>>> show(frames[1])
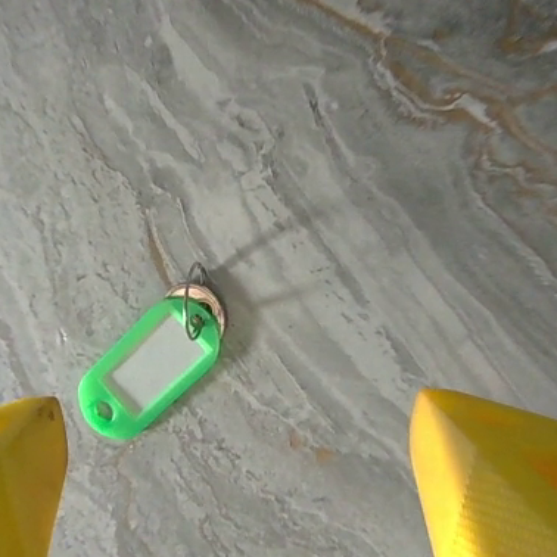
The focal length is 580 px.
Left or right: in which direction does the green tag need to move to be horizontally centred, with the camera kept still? Right.
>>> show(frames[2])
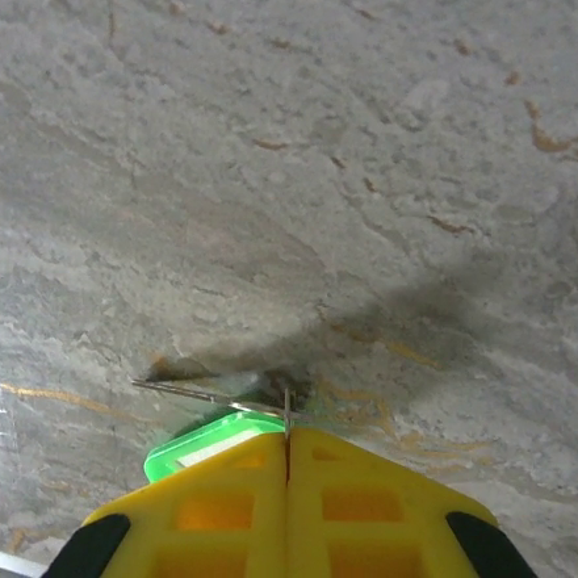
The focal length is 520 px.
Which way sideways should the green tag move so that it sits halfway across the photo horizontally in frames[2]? Right.
